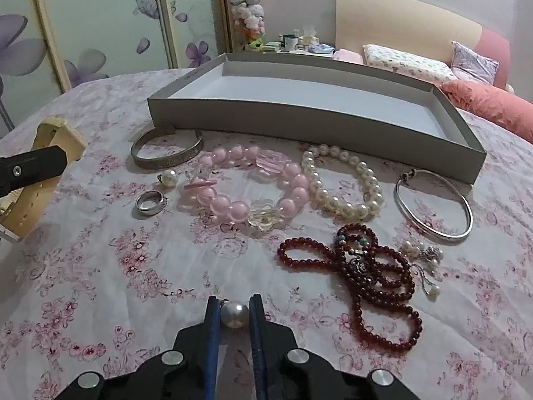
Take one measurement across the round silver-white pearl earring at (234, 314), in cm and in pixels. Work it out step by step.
Physical span ~ 1.3 cm
Opposite edges: (233, 329), (235, 301)
Apparent span = sqrt((235 - 233)**2 + (329 - 301)**2) = 28 px
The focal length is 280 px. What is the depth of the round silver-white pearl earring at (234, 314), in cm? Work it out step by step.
Depth = focal length * physical span / apparent span = 280 * 1.3 / 28 = 13.0 cm
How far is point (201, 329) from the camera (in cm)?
9.2
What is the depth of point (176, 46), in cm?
132.4
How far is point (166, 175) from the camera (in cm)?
19.2
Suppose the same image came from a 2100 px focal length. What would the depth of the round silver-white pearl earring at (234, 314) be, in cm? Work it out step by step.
Depth = focal length * physical span / apparent span = 2100 * 1.3 / 28 = 97.5 cm
